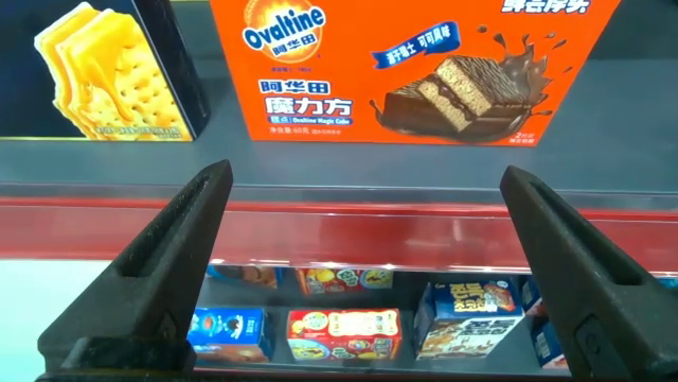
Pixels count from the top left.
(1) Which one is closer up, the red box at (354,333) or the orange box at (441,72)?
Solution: the orange box
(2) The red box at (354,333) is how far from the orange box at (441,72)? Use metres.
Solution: 0.357 m
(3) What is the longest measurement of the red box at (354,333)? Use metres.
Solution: 0.147 m
